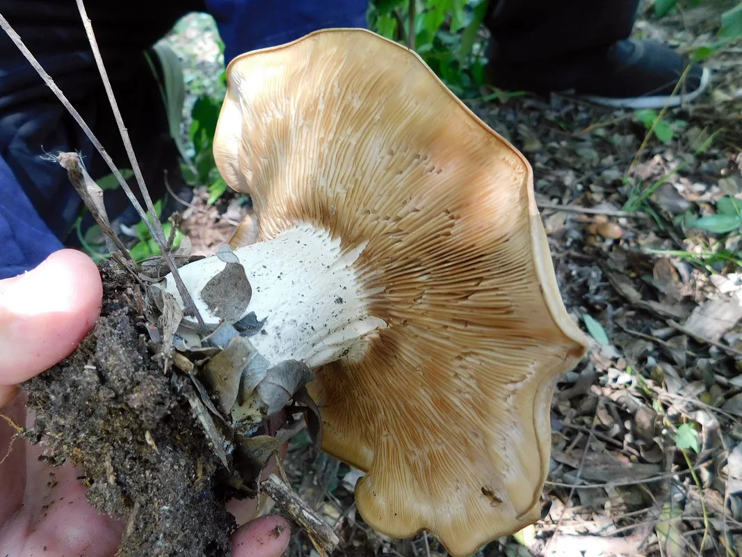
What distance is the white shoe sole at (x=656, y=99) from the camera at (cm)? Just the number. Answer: 50.2
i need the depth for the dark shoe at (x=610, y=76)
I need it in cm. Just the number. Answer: 49.9
